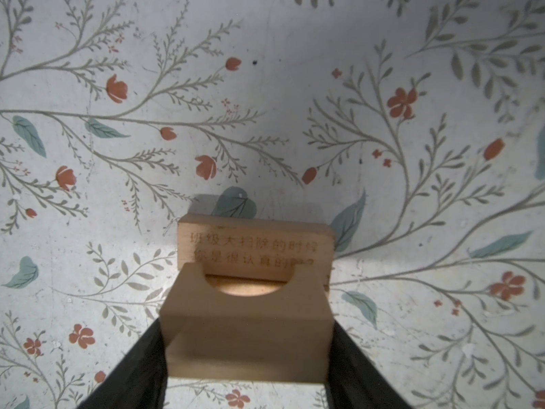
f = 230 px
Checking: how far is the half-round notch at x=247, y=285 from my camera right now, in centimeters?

It's 11.3 centimeters away.

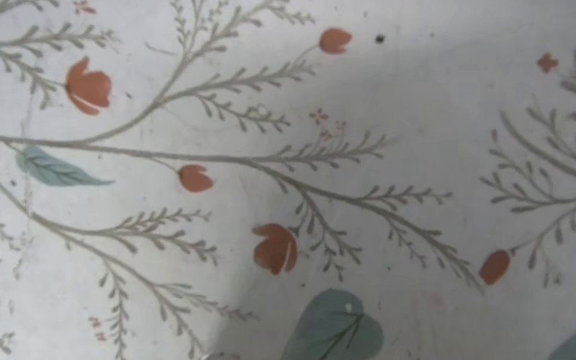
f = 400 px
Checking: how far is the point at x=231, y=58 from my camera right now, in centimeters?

It's 9.7 centimeters away.

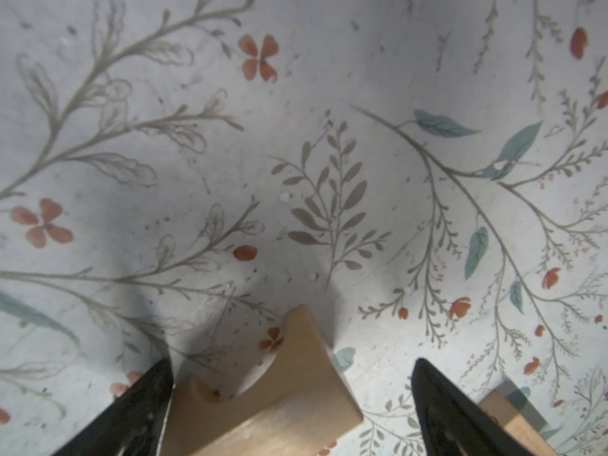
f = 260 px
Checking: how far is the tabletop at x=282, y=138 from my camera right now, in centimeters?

It's 8.0 centimeters away.

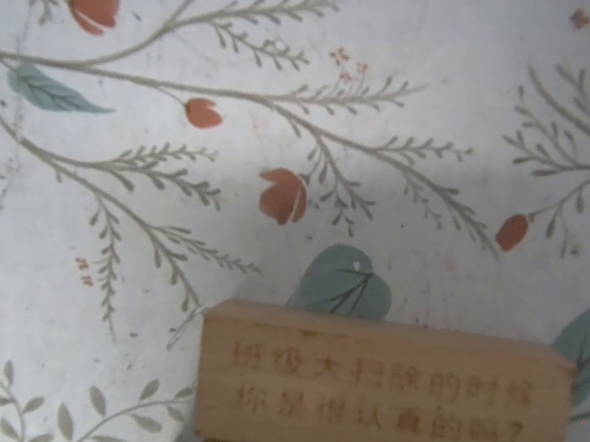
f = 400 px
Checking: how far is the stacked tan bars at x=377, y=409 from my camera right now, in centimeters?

It's 7.4 centimeters away.

